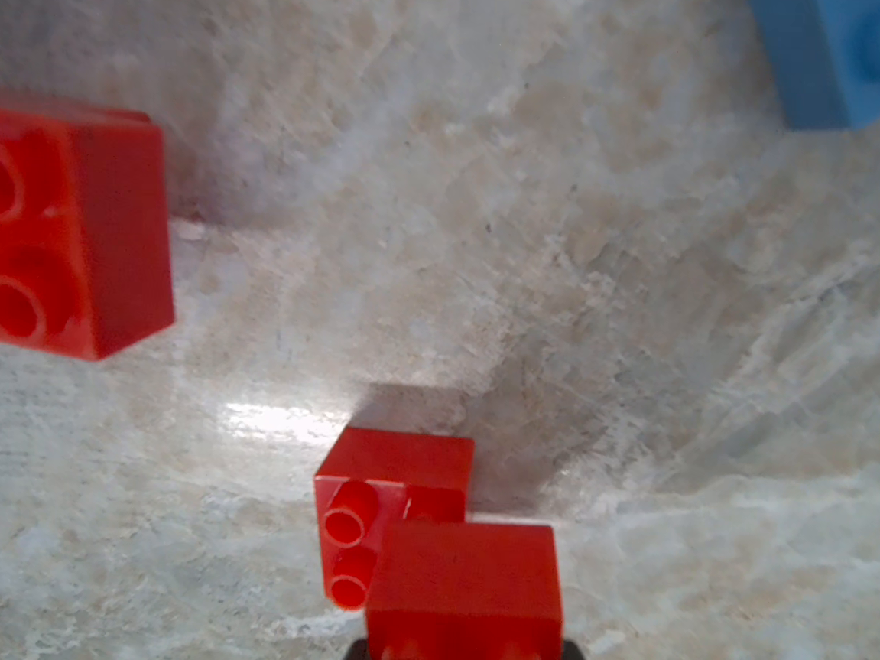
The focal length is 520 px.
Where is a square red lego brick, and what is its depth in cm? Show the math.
Position in the image: (465, 620)
Opposite edges: (368, 637), (560, 644)
Size in pixels = sqrt((560 - 368)**2 + (644 - 637)**2) = 192 px
Physical size ~ 3.0 cm
Depth = focal length * physical size / size in pixels = 520 * 3.0 / 192 = 8.1 cm
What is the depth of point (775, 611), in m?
0.128
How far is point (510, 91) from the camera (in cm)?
9.3
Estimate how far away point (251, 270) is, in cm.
11.1
